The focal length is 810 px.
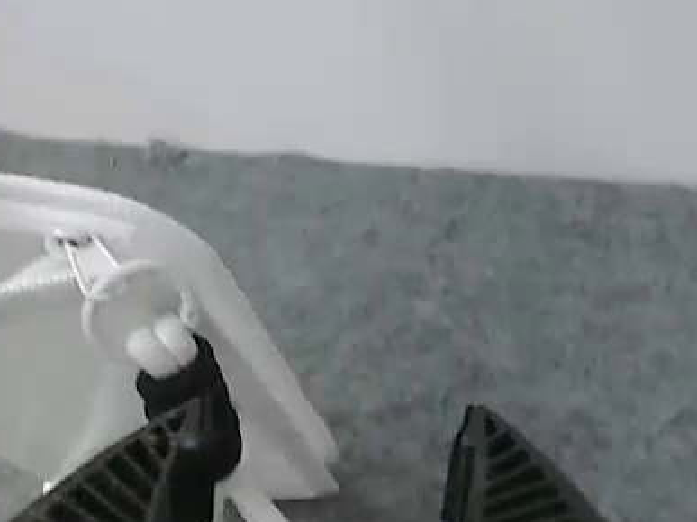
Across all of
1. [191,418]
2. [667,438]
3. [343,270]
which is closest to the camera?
[191,418]

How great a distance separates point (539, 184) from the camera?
0.508 metres

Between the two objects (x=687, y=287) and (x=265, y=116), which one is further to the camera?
(x=265, y=116)

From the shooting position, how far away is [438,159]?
56.9 cm

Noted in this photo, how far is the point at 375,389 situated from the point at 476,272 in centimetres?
9.8

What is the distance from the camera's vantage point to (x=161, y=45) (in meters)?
0.588

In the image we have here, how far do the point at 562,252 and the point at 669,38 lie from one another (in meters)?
0.131

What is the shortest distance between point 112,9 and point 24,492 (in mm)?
356

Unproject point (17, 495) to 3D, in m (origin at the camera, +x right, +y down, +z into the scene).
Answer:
(-0.161, 0.115, 0.385)

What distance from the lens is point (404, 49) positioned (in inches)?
20.50

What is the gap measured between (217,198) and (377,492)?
27.9cm

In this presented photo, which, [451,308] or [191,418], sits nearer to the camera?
[191,418]

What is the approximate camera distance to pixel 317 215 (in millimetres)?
531

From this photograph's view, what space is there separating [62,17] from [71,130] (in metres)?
0.117

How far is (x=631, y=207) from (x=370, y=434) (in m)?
0.209

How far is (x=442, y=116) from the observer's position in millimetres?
544

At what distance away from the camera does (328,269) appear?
48.5 centimetres

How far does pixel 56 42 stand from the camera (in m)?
0.625

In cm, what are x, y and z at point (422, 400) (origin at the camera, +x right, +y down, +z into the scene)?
(3.5, 6.7, 39.6)

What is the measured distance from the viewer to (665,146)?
0.508 meters

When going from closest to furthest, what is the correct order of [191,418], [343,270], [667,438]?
[191,418], [667,438], [343,270]

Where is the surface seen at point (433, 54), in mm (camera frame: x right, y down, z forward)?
(53, -130, 517)

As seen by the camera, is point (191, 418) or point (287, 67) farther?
point (287, 67)
